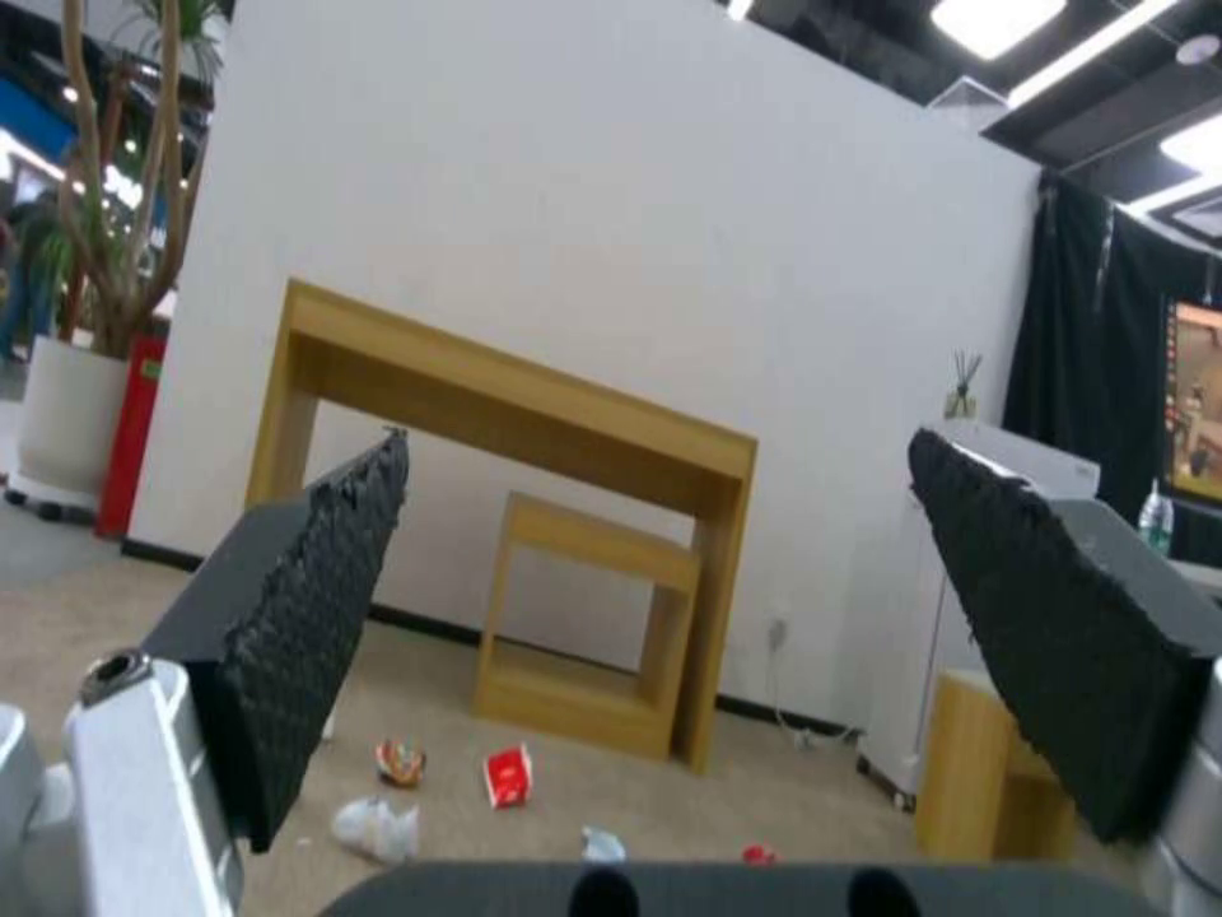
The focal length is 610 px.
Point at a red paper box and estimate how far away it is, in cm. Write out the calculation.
Pixel: (508, 777)
Endpoints: (504, 749), (514, 807)
Size in the image = √((514 − 504)² + (807 − 749)²) = 59 px
Actual size ≈ 12.0 cm
Distance = focal length × actual size / size in the image = 610 × 12.0 / 59 = 124.1 cm
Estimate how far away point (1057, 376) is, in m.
2.535
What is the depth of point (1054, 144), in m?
5.213
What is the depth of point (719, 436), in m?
1.724
